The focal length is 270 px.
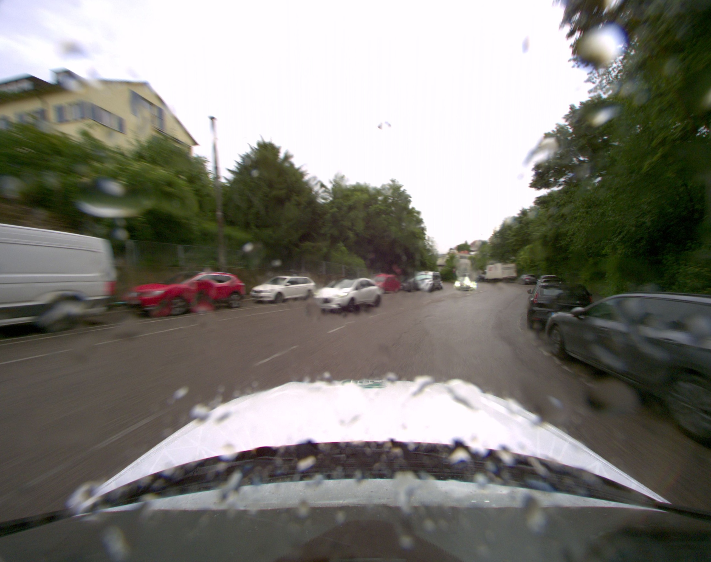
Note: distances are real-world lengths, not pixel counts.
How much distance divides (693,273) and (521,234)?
55803 millimetres

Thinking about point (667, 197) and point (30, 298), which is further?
point (667, 197)

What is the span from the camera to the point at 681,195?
24.8 feet

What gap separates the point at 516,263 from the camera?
46.3 meters

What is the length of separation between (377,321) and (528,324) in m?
4.86

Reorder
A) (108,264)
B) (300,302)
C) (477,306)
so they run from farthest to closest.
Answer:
(300,302)
(477,306)
(108,264)

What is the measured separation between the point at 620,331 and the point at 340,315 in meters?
8.72

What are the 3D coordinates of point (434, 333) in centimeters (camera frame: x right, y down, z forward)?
(200, 142, 718)

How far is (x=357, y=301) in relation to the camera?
1174 cm

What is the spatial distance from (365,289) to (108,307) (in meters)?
8.97

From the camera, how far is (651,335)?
10.8ft

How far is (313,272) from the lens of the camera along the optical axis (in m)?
23.9

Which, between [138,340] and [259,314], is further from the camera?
[259,314]

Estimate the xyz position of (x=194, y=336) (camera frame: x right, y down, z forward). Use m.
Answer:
(-4.13, 1.39, 6.60)

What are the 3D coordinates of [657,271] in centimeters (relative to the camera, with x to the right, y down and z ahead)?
(977, -25, 876)

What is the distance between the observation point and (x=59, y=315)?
6764 mm

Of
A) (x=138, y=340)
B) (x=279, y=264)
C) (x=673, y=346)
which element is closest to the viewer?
(x=673, y=346)

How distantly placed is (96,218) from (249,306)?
321 inches

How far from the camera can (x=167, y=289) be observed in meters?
9.32

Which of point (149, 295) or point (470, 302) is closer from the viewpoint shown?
point (149, 295)

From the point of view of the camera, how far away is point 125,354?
16.2 feet

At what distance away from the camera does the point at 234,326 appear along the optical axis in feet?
25.3

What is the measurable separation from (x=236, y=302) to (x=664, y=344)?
13.0 metres
